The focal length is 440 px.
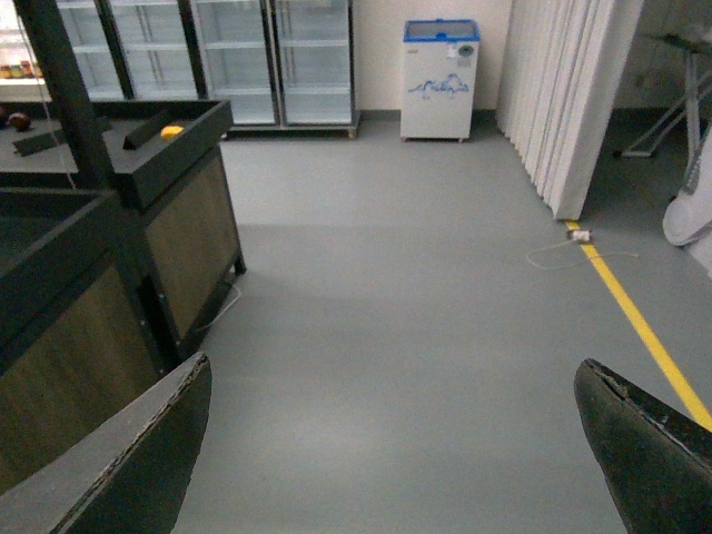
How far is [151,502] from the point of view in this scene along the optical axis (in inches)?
3.01

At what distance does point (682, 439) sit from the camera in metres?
0.072

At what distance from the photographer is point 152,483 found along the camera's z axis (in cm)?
7.6

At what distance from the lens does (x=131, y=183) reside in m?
0.989

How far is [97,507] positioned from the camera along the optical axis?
6.3 cm

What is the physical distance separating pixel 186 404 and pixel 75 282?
0.919 m

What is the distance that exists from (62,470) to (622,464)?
0.097 m

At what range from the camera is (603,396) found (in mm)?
90

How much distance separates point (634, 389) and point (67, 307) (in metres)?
0.946

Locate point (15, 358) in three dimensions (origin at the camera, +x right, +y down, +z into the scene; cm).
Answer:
(-55.5, 14.1, 71.4)

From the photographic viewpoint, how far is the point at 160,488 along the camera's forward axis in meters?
0.079

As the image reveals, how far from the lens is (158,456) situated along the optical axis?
77 millimetres

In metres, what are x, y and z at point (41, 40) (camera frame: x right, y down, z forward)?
(-0.567, -0.418, 0.792)

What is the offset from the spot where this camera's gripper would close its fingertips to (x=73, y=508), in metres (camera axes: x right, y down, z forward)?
(-0.046, 0.009, -0.042)

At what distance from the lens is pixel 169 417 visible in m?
0.079

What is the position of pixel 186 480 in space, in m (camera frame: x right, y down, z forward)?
(-0.034, 0.041, 0.088)

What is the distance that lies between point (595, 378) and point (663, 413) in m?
0.015

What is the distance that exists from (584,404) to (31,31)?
103.9 cm
